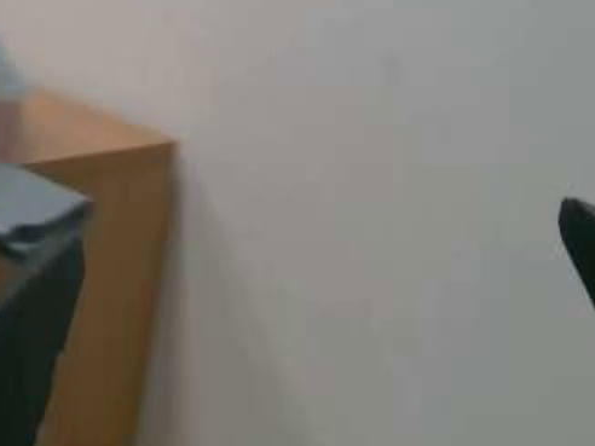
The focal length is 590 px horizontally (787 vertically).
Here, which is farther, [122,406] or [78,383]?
[122,406]

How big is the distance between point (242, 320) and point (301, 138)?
0.481 ft

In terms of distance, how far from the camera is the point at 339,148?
534 mm

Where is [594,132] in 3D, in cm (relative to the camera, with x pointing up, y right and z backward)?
(5.7, 24.4, -48.7)

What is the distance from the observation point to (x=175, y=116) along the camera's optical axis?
56.4cm

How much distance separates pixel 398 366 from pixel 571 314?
152mm

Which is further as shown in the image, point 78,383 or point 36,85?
point 36,85

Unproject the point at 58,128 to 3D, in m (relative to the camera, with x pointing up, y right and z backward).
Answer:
(0.057, -0.190, -0.458)

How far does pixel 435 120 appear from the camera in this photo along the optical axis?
513 millimetres

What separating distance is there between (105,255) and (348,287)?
218mm

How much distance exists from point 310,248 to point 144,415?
0.742 ft

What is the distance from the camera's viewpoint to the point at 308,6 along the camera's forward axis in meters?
0.522

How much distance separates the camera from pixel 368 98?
0.522 m

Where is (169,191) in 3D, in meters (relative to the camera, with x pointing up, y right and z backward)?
(0.024, -0.124, -0.567)

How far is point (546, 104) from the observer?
492mm

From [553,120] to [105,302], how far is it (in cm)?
39.0

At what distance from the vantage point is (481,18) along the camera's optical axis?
19.43 inches

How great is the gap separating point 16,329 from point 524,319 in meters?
0.488

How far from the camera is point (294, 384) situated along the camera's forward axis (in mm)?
574

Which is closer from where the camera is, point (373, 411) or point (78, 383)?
point (78, 383)

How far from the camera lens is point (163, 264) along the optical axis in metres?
0.588
